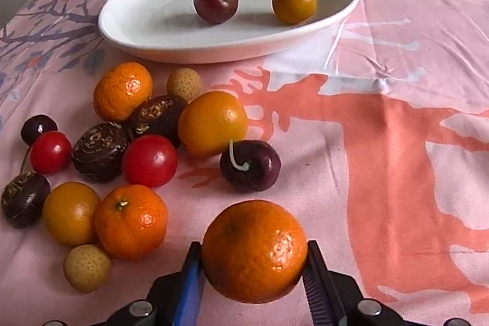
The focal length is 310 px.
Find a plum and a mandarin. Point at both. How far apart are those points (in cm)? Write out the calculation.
Plum: at (215, 0), depth ~ 23.9 cm
Mandarin: at (254, 250), depth ~ 10.0 cm
Gap across the image ~ 18.0 cm
Depth gap = 23.9 - 10.0 = 13.9 cm
Distance = sqrt(gap across the image**2 + depth gap**2) = sqrt(18.0**2 + 13.9**2) = 22.7 cm
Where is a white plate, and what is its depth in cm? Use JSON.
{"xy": [140, 11], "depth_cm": 28.6}
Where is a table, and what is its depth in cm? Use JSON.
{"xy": [485, 96], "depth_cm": 19.2}
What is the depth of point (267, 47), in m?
0.201
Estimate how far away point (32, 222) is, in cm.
16.3
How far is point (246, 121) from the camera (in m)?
0.173
